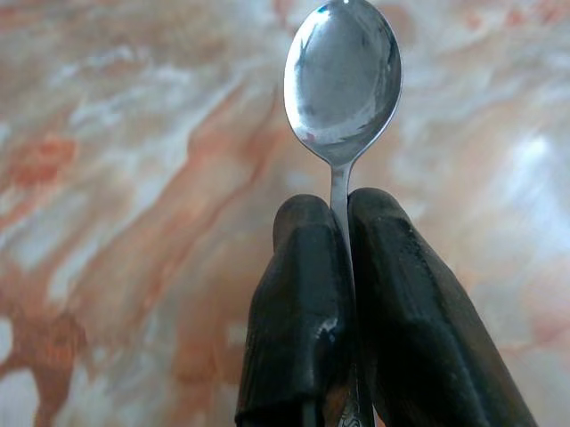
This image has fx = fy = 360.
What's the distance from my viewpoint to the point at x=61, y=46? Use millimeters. about 285 millimeters
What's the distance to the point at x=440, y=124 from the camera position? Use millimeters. about 163 millimeters
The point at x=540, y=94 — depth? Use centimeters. about 16.4 centimeters
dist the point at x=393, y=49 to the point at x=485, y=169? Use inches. about 2.6 inches
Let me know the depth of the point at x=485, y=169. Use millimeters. about 143 millimeters
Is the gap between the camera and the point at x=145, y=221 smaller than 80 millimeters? no
